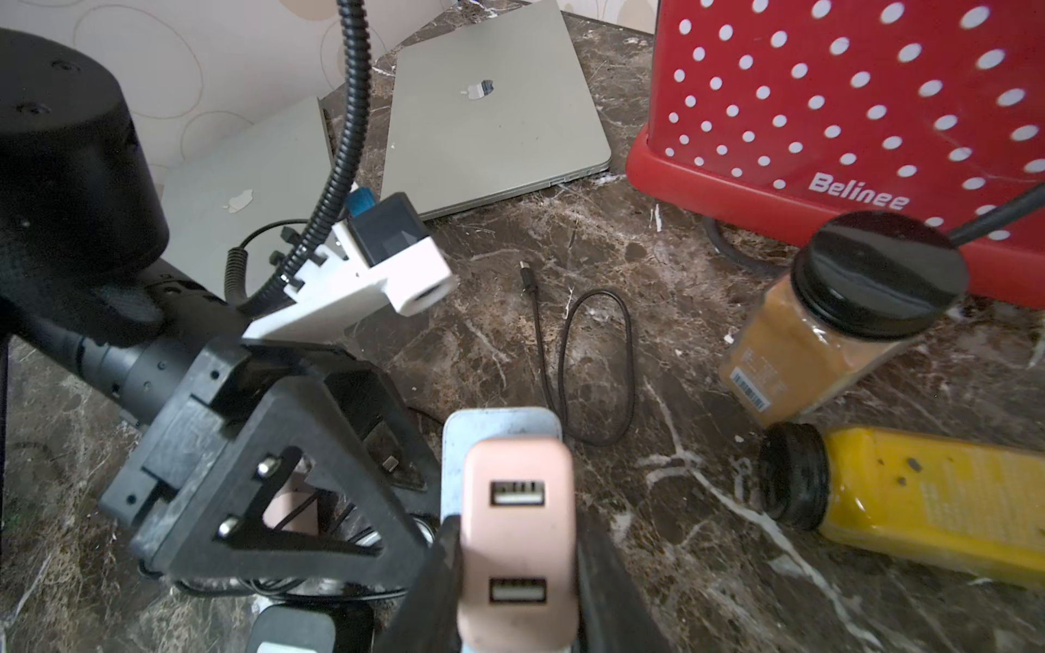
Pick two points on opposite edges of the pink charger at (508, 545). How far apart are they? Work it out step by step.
True span ~ 2.5 cm
Opposite edges: (461, 546), (575, 544)
Apparent span = sqrt((575 - 461)**2 + (546 - 544)**2) = 114 px
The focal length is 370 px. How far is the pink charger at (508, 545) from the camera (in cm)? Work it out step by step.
Distance from the camera = focal length * true span / apparent span = 370 * 2.5 / 114 = 8.1 cm
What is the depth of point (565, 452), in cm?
8.3
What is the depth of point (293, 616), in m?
0.18
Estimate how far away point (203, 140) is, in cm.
49.4
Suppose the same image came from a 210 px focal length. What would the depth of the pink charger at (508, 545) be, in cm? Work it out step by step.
Distance from the camera = focal length * true span / apparent span = 210 * 2.5 / 114 = 4.6 cm
